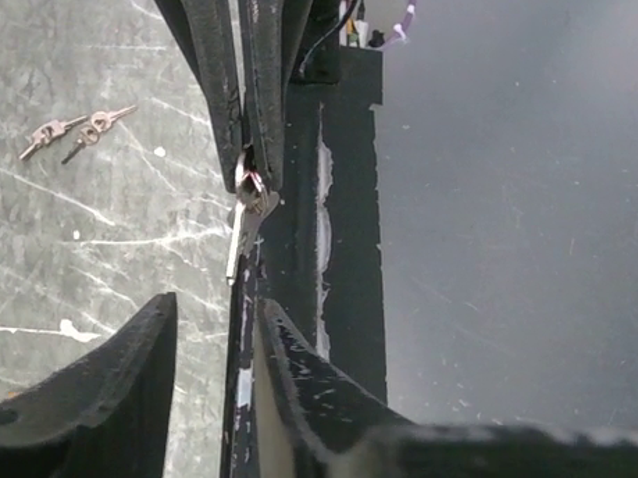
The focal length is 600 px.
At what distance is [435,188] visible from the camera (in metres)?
0.57

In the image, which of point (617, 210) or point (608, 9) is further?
point (608, 9)

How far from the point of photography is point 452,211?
561mm

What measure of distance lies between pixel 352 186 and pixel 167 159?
0.551 feet

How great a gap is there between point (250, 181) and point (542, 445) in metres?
0.11

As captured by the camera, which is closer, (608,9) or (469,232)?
(469,232)

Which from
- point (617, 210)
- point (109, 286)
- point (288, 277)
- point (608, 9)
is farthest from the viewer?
point (608, 9)

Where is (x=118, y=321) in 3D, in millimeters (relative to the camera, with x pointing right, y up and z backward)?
(-160, -66, -464)

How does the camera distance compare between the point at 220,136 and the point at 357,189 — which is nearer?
the point at 220,136

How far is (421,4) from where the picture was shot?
0.65m

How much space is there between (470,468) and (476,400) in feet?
1.61

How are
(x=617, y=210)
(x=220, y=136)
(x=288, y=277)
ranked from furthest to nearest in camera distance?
(x=617, y=210), (x=288, y=277), (x=220, y=136)

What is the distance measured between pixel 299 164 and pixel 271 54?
423 mm

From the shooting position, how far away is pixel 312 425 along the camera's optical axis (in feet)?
0.24

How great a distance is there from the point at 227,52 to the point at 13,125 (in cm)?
46.6

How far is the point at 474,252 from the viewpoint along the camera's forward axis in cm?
55.0

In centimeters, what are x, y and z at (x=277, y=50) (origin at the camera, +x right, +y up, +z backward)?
(-0.9, 4.0, -12.8)

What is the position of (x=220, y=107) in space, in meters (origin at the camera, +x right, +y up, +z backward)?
(-0.022, 0.029, -0.130)

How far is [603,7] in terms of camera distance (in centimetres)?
70.3

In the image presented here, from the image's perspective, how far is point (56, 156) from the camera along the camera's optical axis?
508mm

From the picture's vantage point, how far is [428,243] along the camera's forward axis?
54.4cm

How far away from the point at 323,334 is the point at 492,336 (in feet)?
0.47

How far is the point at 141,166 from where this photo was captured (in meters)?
0.52
